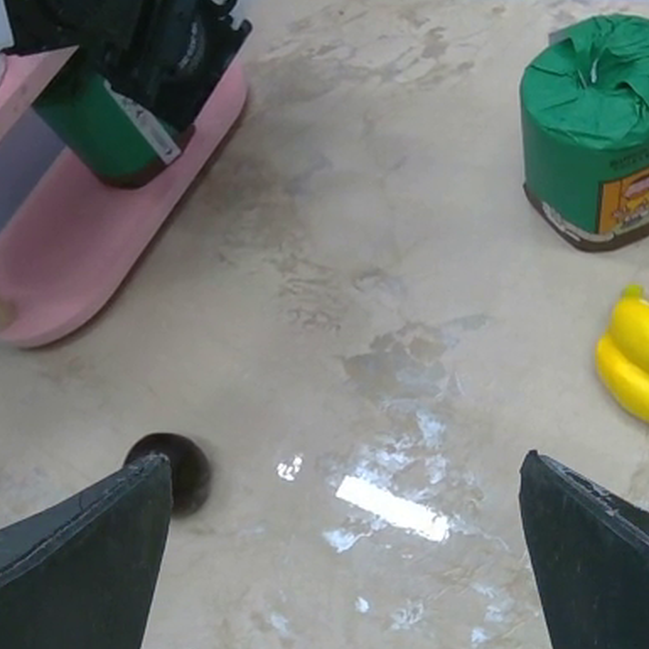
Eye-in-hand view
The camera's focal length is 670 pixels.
Which side, left or right, should the arm veer to avoid clipping the green roll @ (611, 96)? Answer: Left
In standard image coordinates, is the x value of the green roll greater than half the image width? Answer: Yes
